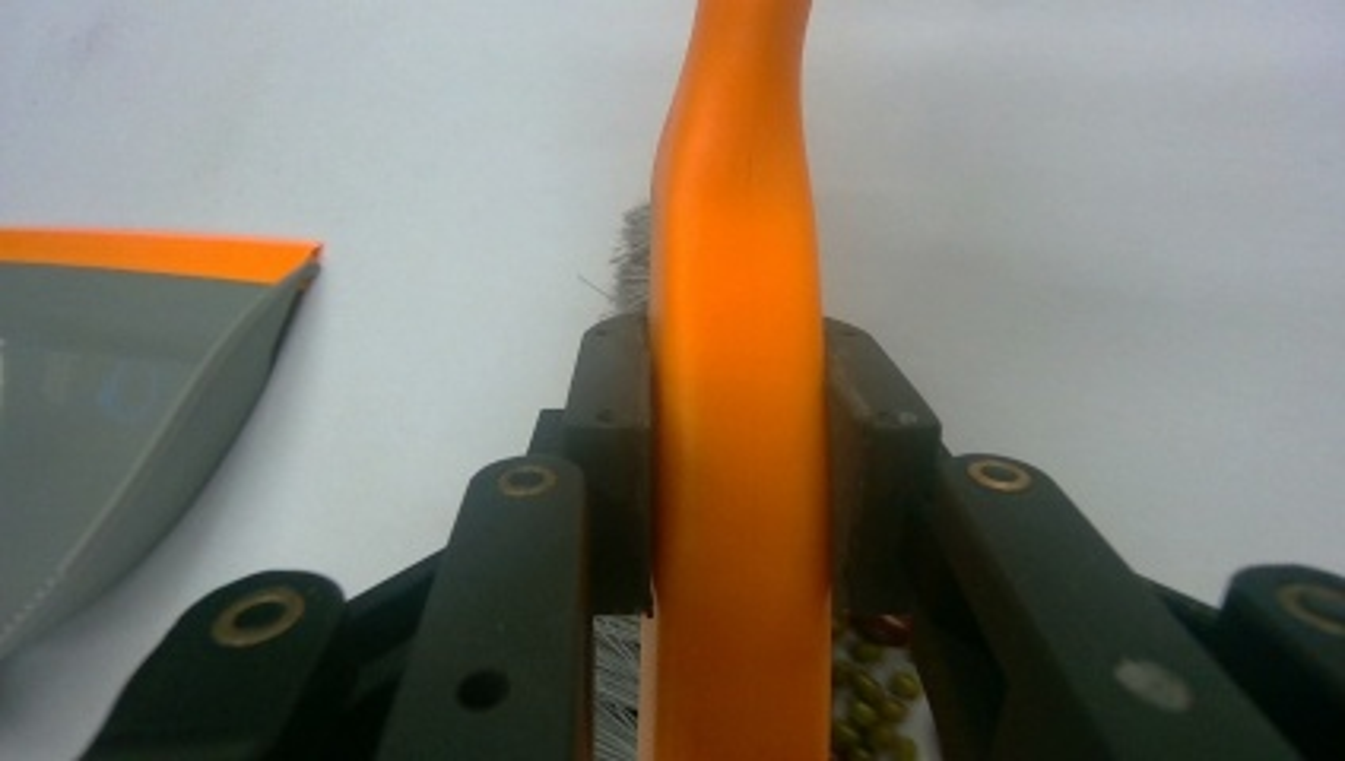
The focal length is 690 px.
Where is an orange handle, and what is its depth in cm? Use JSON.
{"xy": [740, 657], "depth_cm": 7.8}
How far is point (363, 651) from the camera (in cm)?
6.4
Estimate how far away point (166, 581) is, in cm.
18.9
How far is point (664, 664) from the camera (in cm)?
8.0
